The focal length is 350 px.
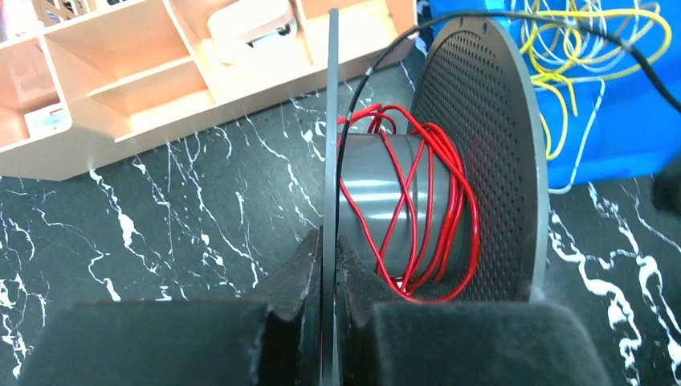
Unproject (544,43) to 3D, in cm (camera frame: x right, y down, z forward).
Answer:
(18.2, -13.2, 29.6)

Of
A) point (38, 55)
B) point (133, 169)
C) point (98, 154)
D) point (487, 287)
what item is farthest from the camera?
point (133, 169)

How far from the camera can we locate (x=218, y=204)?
11.72 inches

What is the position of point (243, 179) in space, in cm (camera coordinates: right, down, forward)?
(-7.8, -1.4, 29.9)

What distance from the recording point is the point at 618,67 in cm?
26.6

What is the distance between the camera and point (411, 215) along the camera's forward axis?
0.16m

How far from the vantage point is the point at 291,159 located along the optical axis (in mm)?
300

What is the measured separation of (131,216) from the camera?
296 millimetres

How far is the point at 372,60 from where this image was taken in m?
0.28

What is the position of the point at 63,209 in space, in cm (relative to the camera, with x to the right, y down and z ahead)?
(-23.4, 1.1, 29.6)

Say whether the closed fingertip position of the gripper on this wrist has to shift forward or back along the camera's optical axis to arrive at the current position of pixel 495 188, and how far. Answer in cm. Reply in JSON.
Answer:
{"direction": "back", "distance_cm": 2.2}

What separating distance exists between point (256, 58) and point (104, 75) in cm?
11.5

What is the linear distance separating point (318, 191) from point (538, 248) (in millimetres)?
211

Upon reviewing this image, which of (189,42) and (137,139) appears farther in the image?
(137,139)

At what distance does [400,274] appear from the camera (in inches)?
6.51

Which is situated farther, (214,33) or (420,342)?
(214,33)

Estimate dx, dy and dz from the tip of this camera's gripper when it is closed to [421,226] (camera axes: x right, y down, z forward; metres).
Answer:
(0.043, -0.004, 0.014)

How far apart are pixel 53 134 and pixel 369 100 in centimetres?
22.8

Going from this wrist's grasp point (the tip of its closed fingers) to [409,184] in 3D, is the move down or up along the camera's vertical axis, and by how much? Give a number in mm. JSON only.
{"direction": "up", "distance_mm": 23}

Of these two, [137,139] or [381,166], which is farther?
[137,139]

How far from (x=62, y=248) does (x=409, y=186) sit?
0.30 meters

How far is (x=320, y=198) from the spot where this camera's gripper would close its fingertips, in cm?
15.1

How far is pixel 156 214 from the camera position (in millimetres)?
297

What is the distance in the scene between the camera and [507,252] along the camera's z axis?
0.387 ft

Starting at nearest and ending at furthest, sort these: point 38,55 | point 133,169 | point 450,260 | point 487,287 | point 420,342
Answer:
point 420,342 → point 487,287 → point 450,260 → point 38,55 → point 133,169

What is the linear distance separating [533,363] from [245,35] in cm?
26.9

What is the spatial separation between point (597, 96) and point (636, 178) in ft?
0.27
